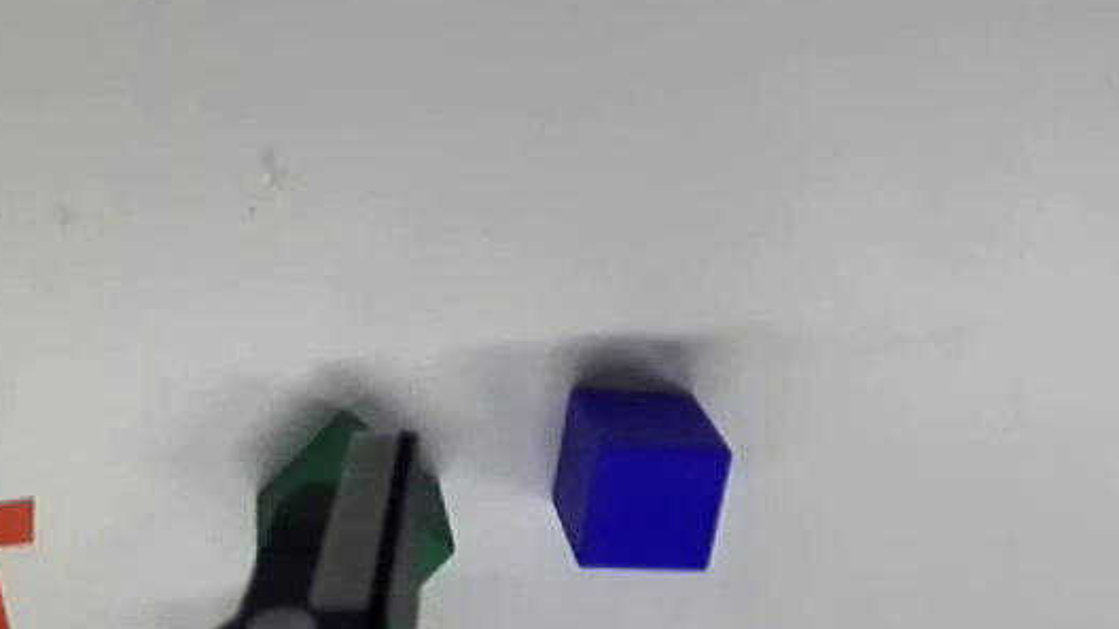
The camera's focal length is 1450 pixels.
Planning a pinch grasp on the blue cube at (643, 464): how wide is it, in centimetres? roughly 6.2 centimetres
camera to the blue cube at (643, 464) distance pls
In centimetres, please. roughly 50.3 centimetres
